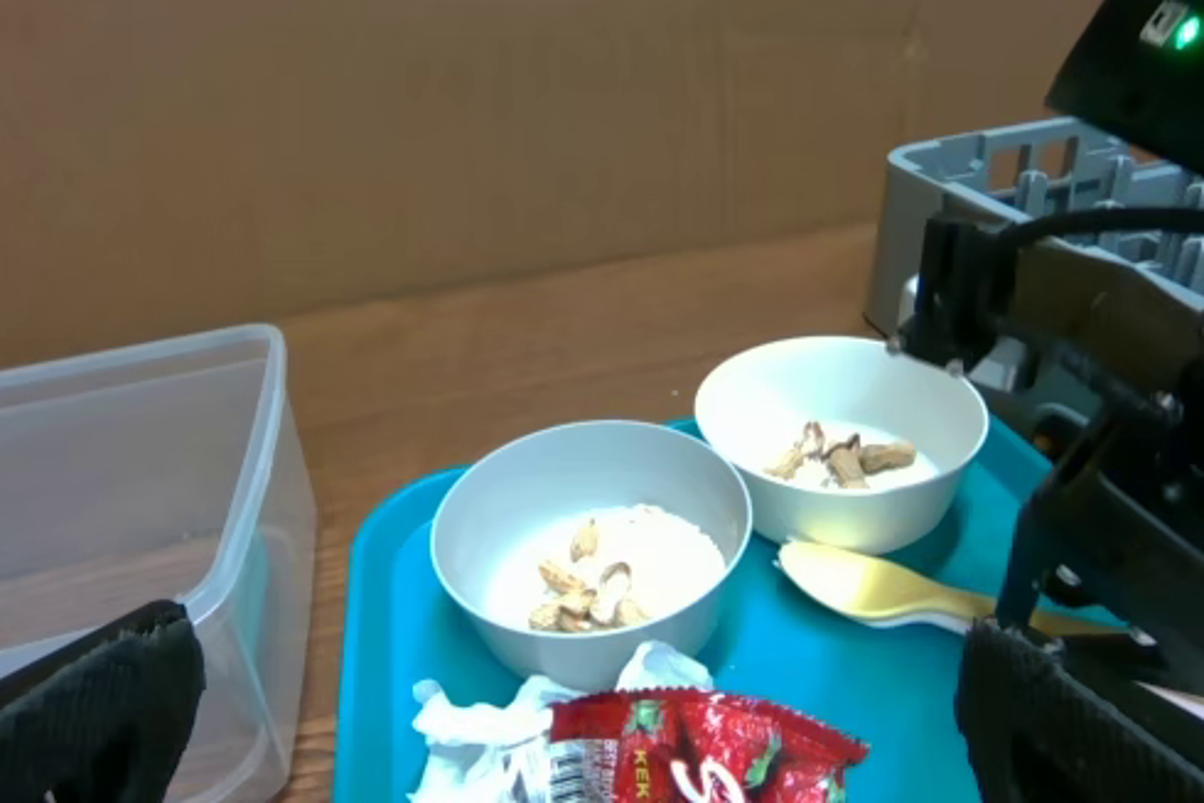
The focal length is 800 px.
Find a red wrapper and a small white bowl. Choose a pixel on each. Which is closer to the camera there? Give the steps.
Red wrapper: at (659, 745), depth ≈ 19.3 cm
Small white bowl: at (834, 381), depth ≈ 39.7 cm
Compare the depths: 19.3 < 39.7
Answer: red wrapper
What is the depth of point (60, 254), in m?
0.570
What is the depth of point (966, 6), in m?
0.574
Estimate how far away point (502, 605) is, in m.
0.316
